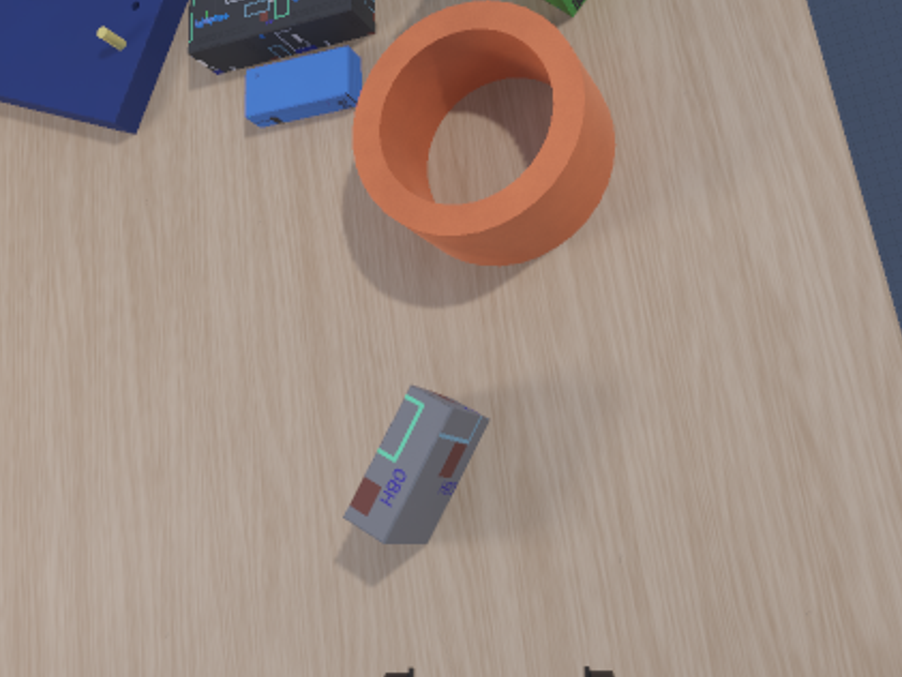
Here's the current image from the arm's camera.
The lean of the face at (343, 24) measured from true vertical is 1°.
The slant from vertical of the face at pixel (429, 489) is 0°.
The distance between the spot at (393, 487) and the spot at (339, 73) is 20.0 cm.
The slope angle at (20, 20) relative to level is 0°.
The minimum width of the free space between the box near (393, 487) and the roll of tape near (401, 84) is 5.9 cm.
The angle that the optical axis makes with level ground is 64°.
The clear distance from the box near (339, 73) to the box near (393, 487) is 15.1 cm.
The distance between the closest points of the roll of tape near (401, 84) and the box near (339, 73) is 3.0 cm.
